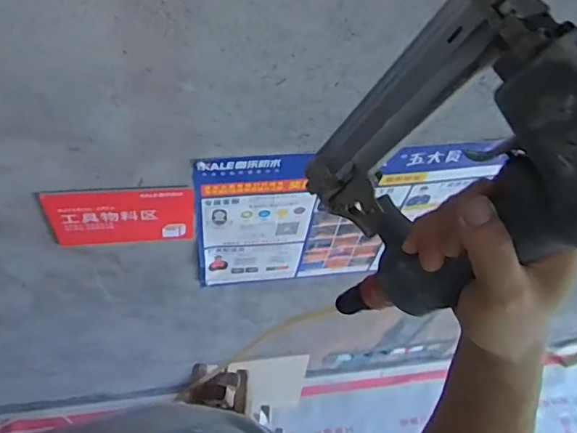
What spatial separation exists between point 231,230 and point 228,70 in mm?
481

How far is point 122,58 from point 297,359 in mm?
1658

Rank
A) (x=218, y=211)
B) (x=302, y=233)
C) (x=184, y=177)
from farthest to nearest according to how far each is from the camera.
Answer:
1. (x=302, y=233)
2. (x=218, y=211)
3. (x=184, y=177)

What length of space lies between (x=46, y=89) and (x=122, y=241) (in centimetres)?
45.4

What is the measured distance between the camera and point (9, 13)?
642 millimetres

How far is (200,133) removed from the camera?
0.897 meters

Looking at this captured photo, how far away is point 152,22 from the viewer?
69.7cm

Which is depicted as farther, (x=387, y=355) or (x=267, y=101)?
(x=387, y=355)

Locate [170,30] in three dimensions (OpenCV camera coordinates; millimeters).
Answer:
(-171, -268, 712)

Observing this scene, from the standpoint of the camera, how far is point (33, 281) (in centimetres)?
121.9

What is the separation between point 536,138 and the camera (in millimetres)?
232

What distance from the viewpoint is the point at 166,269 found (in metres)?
1.297

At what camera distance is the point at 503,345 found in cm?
31.1

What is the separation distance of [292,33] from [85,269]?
80.0cm

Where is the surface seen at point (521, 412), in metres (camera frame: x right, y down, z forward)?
(0.158, 0.133, 0.351)

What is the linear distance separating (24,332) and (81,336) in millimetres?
191

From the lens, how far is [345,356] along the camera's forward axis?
2.290 m

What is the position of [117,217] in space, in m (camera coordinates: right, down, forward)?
(-0.367, 0.002, 1.053)

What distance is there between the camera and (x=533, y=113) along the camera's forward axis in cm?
22.8

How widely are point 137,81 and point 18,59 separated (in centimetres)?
17.1

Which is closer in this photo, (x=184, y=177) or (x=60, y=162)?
(x=60, y=162)

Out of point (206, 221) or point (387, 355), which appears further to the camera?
point (387, 355)

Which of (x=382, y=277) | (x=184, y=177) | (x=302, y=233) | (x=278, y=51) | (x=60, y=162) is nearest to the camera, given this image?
(x=382, y=277)
